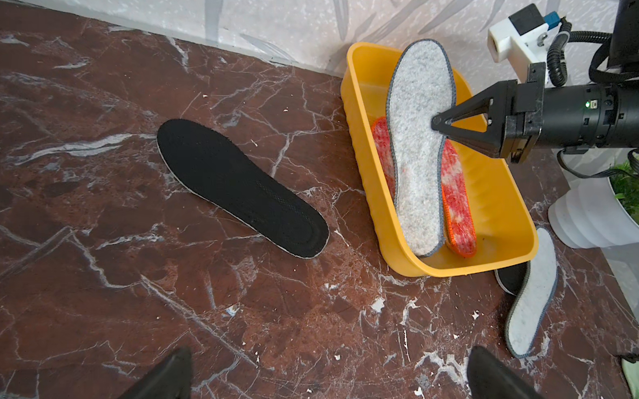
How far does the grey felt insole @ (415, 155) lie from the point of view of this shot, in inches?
About 13.0 in
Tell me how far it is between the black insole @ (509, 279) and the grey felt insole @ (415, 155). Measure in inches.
About 10.3 in
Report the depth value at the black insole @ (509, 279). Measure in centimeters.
About 41.4 cm
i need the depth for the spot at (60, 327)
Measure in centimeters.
About 23.8 cm
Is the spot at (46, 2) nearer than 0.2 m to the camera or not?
No
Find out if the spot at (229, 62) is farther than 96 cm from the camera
No
